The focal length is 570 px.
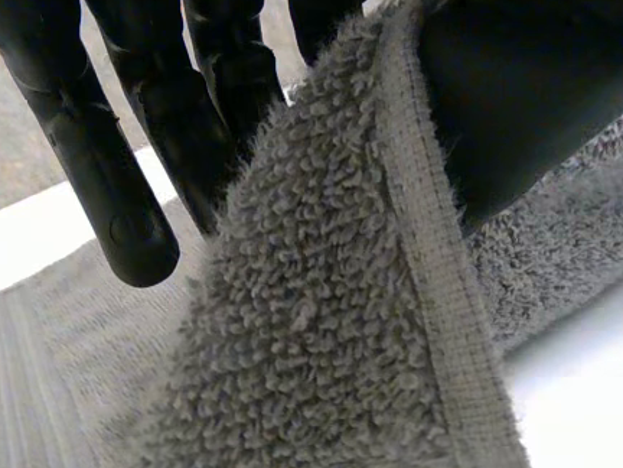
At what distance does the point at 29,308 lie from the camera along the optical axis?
0.311 metres

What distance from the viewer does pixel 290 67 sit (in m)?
0.678

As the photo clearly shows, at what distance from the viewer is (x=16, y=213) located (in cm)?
58.0

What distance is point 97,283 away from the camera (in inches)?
12.01

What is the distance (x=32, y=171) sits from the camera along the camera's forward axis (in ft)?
2.025
